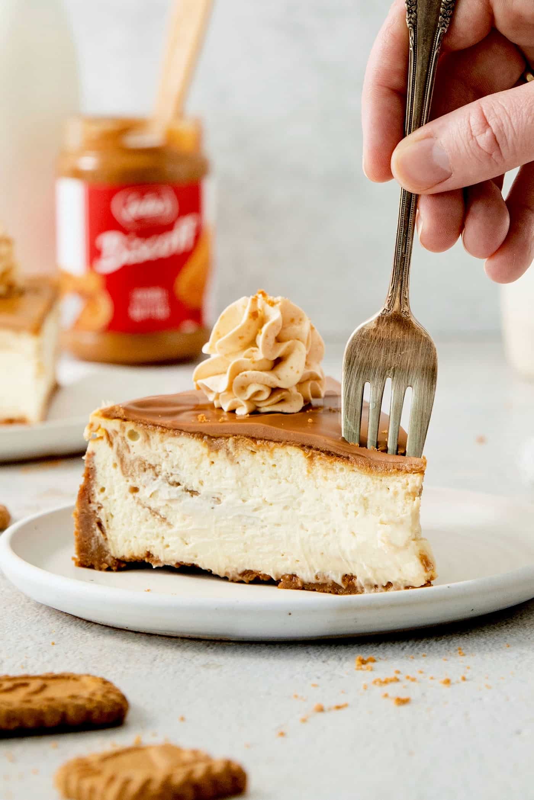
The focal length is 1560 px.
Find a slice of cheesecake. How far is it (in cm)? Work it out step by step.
Position in the image: (251, 497)
Opposite edges: (87, 471), (417, 522)
Size in the image = sqrt((417 - 87)**2 + (522 - 471)**2) = 334 px
Real size ~ 10.0 cm
Depth = focal length * real size / size in the image = 1560 * 10.0 / 334 = 46.7 cm
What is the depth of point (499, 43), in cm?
49.8
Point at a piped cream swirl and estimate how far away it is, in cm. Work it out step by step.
Position in the image: (262, 357)
Opposite edges: (193, 379), (321, 339)
Size in the image = sqrt((321 - 193)**2 + (379 - 339)**2) = 134 px
Real size ~ 4.2 cm
Depth = focal length * real size / size in the image = 1560 * 4.2 / 134 = 48.9 cm
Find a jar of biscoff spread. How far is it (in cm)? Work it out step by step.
Position in the image: (133, 239)
Opposite edges: (128, 119), (138, 362)
Size in the image = sqrt((138 - 128)**2 + (362 - 119)**2) = 243 px
Real size ~ 12.3 cm
Depth = focal length * real size / size in the image = 1560 * 12.3 / 243 = 79.0 cm
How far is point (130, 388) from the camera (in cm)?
71.2
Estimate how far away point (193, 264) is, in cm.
80.7
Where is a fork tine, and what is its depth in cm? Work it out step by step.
Position in the image: (419, 417)
Opposite edges: (413, 455), (425, 381)
Size in the image = sqrt((425 - 413)**2 + (455 - 381)**2) = 75 px
Real size ~ 2.2 cm
Depth = focal length * real size / size in the image = 1560 * 2.2 / 75 = 45.8 cm
